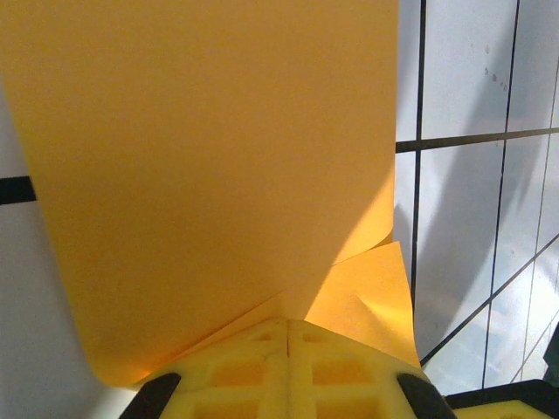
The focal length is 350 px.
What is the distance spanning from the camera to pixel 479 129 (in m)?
0.169

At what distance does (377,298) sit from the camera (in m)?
0.117

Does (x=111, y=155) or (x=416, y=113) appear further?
(x=416, y=113)

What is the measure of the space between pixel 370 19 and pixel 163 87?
2.74 inches

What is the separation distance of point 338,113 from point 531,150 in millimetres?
205

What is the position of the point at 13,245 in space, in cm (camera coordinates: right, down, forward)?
(-4.1, 0.5, 5.4)

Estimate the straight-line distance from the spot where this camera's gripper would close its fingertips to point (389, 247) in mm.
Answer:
51

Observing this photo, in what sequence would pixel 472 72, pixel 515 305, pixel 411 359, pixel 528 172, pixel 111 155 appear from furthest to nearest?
pixel 515 305 > pixel 528 172 > pixel 472 72 > pixel 411 359 > pixel 111 155

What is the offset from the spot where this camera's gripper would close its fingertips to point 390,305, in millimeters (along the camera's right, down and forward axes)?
(38, -1, 27)

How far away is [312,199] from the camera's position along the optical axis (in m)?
0.095

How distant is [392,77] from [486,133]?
9.3 centimetres

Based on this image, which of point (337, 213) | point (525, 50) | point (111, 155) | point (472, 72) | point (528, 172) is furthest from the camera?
point (528, 172)

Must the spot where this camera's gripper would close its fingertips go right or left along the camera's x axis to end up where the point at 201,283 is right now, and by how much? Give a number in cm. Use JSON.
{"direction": "left", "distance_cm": 1.8}

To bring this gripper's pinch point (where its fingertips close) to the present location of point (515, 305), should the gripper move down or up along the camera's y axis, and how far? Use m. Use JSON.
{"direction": "down", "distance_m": 0.038}

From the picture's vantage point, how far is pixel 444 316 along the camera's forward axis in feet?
0.559

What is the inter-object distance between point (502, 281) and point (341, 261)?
179mm

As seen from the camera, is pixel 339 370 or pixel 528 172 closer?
pixel 339 370

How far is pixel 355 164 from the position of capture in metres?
0.106

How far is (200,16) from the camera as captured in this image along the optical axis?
6.7cm

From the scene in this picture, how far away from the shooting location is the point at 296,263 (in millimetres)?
95

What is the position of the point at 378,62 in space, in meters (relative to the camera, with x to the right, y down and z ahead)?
(0.031, -0.046, 0.106)

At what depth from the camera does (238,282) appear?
83mm

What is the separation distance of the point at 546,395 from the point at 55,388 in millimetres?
147

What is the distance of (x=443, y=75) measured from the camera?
137 mm

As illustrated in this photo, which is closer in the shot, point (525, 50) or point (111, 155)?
point (111, 155)

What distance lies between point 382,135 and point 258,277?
0.206 ft

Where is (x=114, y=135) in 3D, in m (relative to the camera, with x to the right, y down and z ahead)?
(-0.029, -0.013, 0.061)
